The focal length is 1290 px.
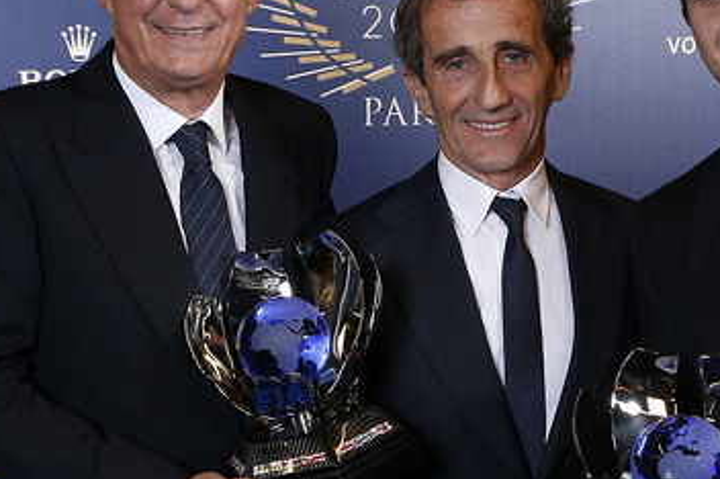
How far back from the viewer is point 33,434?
206 cm

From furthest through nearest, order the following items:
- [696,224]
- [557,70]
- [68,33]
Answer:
[68,33] → [557,70] → [696,224]

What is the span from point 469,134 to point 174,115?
0.52 meters

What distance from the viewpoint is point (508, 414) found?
2029mm

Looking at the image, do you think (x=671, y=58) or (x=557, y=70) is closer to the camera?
(x=557, y=70)

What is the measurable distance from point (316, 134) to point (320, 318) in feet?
2.28

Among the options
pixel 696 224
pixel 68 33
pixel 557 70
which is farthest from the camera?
pixel 68 33

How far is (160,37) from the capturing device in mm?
2222

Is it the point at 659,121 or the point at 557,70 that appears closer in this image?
the point at 557,70

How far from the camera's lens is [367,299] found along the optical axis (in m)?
2.00

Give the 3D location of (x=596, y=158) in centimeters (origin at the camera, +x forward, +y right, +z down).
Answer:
(367, 68, -23)

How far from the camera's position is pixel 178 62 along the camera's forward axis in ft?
7.28

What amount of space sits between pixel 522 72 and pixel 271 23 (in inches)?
57.4

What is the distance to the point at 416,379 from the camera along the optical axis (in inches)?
81.8

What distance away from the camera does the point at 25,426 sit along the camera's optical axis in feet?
6.80

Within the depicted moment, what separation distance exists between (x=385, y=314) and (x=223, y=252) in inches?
12.0

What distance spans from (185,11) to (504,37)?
0.54 m

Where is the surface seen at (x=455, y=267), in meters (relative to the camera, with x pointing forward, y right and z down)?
(2.10, 0.16, 0.05)

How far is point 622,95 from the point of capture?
3654mm

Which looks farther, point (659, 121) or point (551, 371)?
point (659, 121)

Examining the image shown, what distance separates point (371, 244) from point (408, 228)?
0.22 ft

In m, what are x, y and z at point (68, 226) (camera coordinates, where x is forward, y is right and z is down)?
(2.16, -0.47, -0.02)

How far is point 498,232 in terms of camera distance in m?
2.17
